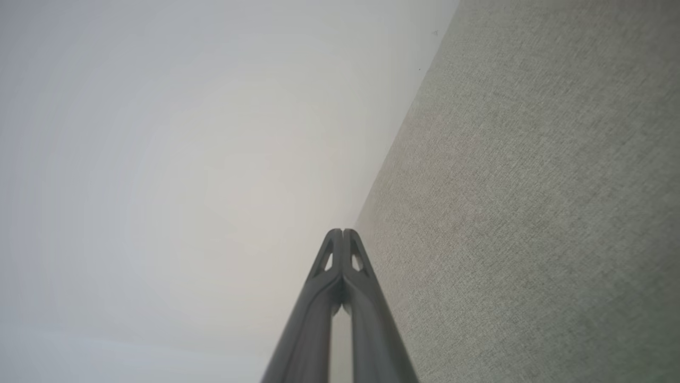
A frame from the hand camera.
[request] Tell me the distance between the camera and the surface at (428,333).
[reply] Approximately 8.1 inches.
[request] I need to know: is the surface at (377,200) nearer the camera than the surface at (141,367) is? True or false?
[reply] true
[request] How far is the surface at (58,237) from the surface at (144,270)?
[reply] Best guess: 7.1 inches.
[request] What's the range from the camera to the surface at (190,185)?
[reply] Roughly 21.2 inches.
[request] distance camera the surface at (58,237)
[reply] Somewhere near 21.1 inches.
